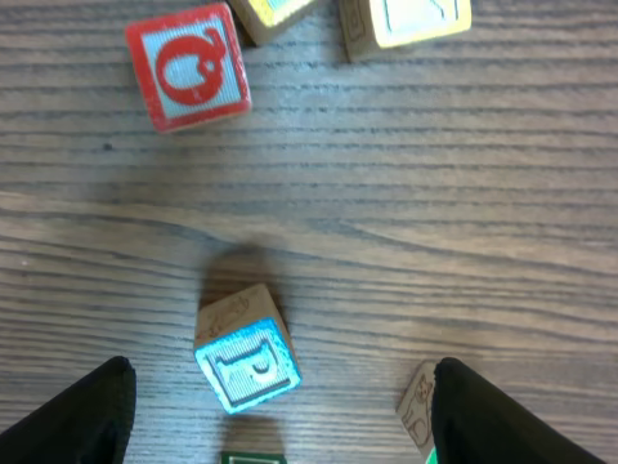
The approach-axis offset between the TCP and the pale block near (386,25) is 6.2 cm.
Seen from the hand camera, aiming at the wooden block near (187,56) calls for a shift up.
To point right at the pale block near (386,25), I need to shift 3.2 cm right and 7.3 cm up.
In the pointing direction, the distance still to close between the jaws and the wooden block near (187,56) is 5.5 cm.
